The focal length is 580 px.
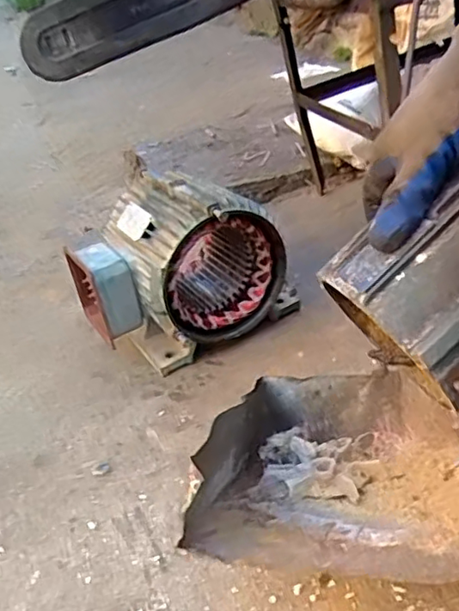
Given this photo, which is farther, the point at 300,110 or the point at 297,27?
the point at 297,27

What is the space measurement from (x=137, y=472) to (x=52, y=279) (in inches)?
18.61

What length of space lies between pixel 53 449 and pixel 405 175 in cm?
53.0

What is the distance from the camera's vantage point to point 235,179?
3.823ft

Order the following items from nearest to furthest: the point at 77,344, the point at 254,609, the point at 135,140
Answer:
the point at 254,609
the point at 77,344
the point at 135,140

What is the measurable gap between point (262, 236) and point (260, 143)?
0.56 metres

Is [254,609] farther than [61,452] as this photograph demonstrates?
No

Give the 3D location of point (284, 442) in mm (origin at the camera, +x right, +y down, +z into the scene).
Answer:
(62, 152, 646)

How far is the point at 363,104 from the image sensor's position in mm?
1113

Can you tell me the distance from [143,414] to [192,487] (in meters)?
0.33

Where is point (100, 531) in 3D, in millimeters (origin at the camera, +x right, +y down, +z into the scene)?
(-132, 232, 593)

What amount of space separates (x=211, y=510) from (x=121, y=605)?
0.12m

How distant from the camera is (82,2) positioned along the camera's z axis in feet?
2.64

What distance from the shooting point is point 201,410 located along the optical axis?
73.7cm

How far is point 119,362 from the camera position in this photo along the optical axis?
830 mm

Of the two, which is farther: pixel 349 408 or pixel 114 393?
pixel 114 393

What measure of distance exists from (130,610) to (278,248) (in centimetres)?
47.3

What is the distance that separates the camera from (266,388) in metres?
0.66

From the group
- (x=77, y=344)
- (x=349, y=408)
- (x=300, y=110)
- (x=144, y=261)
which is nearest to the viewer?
(x=349, y=408)

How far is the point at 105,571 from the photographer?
55.4 centimetres

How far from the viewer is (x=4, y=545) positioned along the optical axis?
23.00 inches

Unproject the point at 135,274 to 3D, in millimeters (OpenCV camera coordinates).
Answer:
(-121, -40, 755)

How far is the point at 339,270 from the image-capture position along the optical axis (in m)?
0.39
